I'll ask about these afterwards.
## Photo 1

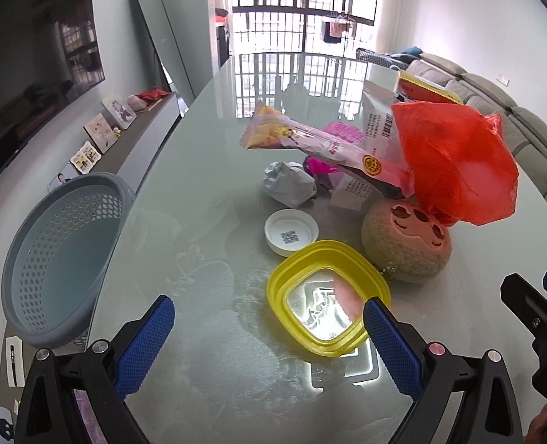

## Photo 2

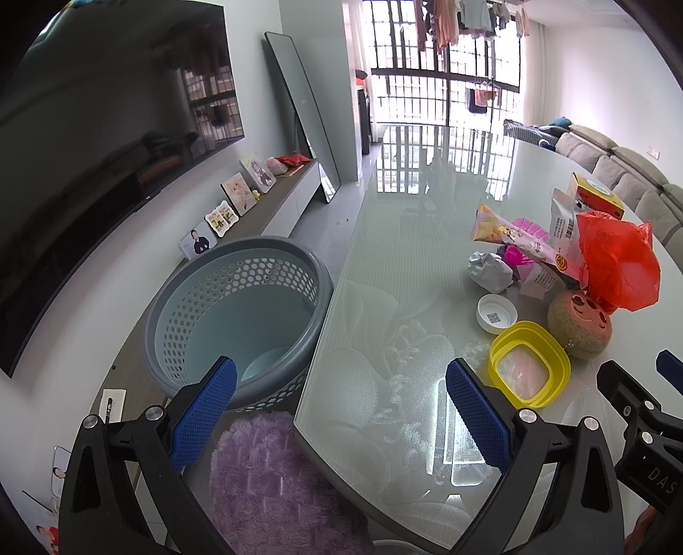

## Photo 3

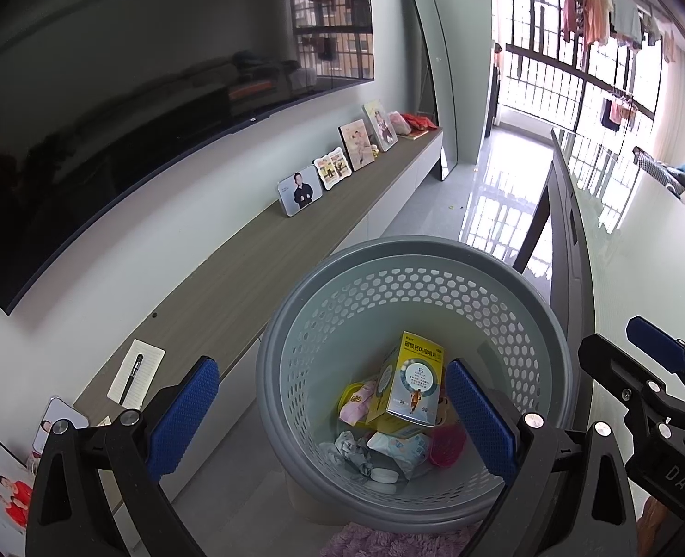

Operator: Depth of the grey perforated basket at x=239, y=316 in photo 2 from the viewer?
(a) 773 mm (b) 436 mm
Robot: b
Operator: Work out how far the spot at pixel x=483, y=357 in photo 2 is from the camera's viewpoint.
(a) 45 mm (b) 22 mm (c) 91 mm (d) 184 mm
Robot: d
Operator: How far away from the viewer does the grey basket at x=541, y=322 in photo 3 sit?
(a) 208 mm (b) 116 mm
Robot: a
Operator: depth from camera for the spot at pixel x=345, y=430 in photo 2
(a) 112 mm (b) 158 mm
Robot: b
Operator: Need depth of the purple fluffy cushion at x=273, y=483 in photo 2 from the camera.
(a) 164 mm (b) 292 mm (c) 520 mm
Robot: a
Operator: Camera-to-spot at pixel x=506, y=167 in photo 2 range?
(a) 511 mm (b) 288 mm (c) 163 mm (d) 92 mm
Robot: a
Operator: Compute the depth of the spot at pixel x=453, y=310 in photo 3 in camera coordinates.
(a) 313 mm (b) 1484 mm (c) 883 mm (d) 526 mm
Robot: a
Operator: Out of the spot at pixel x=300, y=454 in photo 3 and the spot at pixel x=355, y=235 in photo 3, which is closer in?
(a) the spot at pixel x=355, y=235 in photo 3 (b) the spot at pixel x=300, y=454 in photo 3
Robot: b
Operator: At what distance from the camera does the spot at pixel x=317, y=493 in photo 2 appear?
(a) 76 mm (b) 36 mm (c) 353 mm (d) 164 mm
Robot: d
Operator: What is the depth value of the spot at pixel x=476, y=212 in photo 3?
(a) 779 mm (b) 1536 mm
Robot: b
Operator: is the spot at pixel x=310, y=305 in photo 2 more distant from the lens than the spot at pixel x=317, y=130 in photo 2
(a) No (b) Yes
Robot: a
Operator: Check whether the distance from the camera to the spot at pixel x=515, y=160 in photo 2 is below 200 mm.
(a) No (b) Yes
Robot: a
